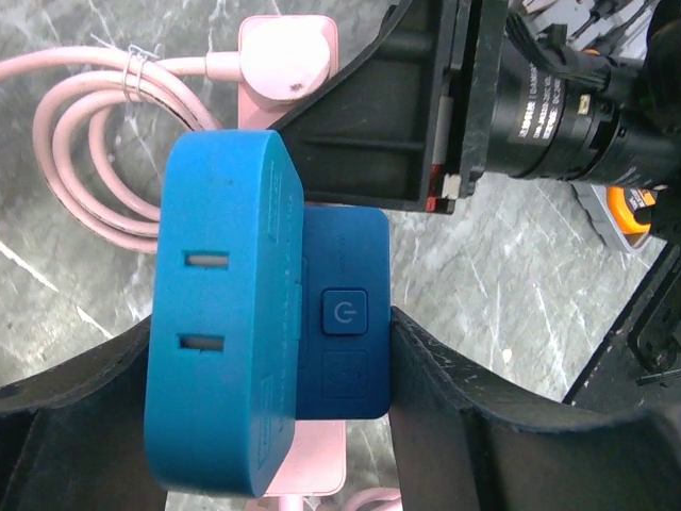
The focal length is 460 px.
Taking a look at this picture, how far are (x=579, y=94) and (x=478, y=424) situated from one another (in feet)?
0.558

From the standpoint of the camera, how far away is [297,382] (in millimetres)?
120

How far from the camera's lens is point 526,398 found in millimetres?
79

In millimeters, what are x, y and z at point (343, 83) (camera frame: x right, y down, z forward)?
(1, -65, 173)

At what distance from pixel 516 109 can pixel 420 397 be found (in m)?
0.136

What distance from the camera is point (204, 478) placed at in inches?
2.90

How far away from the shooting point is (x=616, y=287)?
40.9cm

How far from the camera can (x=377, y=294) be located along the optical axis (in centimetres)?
12.7

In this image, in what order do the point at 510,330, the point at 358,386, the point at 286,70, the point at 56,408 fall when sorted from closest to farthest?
the point at 56,408
the point at 358,386
the point at 286,70
the point at 510,330

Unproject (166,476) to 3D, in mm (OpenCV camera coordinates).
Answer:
(-29, 37, 74)

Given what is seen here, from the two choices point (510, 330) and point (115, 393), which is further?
point (510, 330)

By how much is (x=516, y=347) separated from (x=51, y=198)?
33.1cm

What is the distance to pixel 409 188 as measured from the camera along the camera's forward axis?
0.178 m

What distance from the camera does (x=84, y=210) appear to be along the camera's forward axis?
0.711ft

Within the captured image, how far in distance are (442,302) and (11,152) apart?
0.276m

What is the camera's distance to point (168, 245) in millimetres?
77

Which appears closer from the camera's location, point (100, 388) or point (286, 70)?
point (100, 388)

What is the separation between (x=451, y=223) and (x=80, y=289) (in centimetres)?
24.2

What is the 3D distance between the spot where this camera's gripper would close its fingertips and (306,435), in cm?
5.6

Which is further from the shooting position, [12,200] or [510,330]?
[510,330]

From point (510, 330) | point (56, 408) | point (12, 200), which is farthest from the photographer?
point (510, 330)

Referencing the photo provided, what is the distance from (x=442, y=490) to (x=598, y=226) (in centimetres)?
36.8

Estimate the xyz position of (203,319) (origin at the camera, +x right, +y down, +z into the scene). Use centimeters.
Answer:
(-2.3, 1.1, 7.5)

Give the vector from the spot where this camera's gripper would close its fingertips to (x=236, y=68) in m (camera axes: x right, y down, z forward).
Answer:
(-0.023, -0.089, 0.022)

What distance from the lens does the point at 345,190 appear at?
0.181m

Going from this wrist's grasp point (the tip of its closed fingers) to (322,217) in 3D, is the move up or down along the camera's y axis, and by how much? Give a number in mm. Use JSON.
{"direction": "up", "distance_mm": 29}

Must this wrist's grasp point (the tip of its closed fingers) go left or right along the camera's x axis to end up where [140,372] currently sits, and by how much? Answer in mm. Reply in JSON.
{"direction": "left", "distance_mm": 26}
